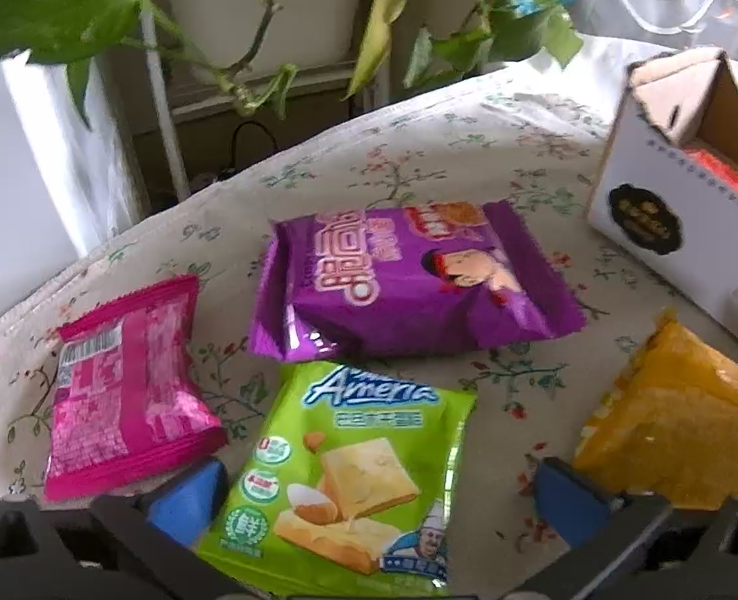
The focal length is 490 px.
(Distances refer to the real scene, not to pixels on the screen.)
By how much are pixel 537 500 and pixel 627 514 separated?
4.9cm

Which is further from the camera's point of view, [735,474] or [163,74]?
[163,74]

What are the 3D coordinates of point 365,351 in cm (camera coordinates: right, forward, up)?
(-0.1, 16.8, -1.8)

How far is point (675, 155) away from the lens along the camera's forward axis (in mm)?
172

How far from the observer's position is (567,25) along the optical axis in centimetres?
37.5

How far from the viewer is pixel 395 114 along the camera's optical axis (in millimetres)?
328

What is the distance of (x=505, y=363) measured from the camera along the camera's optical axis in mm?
178

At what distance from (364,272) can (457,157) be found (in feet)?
0.52

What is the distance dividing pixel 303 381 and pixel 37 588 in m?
0.11

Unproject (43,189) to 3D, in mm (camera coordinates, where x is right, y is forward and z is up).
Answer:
(-156, 195, 57)

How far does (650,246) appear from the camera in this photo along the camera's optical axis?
8.10 inches

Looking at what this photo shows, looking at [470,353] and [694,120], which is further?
[694,120]

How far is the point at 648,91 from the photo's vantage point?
0.625ft

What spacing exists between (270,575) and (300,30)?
0.51 m

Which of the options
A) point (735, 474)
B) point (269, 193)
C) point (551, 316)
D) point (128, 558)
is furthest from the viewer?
point (269, 193)

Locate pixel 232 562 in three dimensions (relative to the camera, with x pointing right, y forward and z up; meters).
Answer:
(-0.038, 0.116, -0.071)

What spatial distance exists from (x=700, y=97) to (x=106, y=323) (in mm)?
383

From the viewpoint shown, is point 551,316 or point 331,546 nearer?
point 331,546

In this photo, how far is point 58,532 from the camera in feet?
0.23

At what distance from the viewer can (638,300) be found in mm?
202

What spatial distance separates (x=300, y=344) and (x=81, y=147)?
23.3 cm

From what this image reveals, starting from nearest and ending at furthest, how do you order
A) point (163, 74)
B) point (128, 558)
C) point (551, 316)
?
point (128, 558) < point (551, 316) < point (163, 74)

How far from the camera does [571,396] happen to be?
167mm
